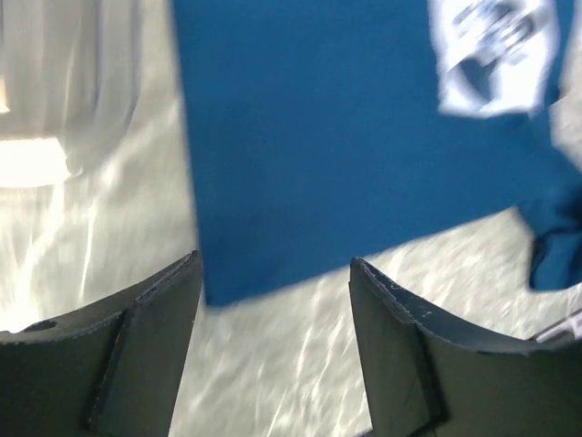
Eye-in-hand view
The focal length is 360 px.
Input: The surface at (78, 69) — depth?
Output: It's roughly 21.6 centimeters from the lens.
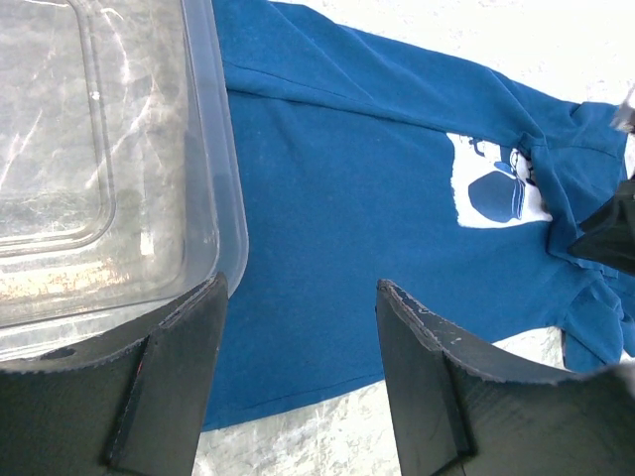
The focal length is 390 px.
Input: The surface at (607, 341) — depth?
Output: It's roughly 40.8 centimeters from the lens.
